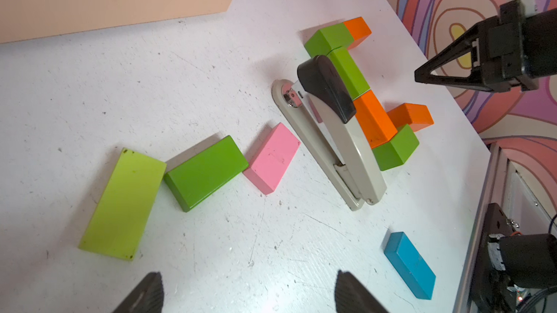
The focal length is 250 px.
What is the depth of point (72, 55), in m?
0.178
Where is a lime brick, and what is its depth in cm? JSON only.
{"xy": [333, 37], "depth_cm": 30.6}
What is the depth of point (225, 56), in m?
0.247
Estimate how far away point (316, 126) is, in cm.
25.9
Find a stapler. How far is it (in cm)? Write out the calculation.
Position in the image: (313, 101)
Endpoints: (296, 72), (380, 198)
Span in the image = sqrt((380 - 296)^2 + (198 - 72)^2) = 151 px
Real span ≈ 13.7 cm
Depth = focal length * real span / span in the image = 250 * 13.7 / 151 = 22.7 cm
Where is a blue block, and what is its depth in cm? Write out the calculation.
Position in the image: (407, 261)
Endpoints: (399, 275), (422, 258)
Span in the image = sqrt((422 - 399)^2 + (275 - 258)^2) = 29 px
Real span ≈ 3.0 cm
Depth = focal length * real span / span in the image = 250 * 3.0 / 29 = 25.9 cm
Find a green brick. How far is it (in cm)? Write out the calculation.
Position in the image: (210, 169)
Endpoints: (173, 194), (240, 152)
Span in the image = sqrt((240 - 173)^2 + (194 - 152)^2) = 79 px
Real span ≈ 5.9 cm
Depth = focal length * real span / span in the image = 250 * 5.9 / 79 = 18.7 cm
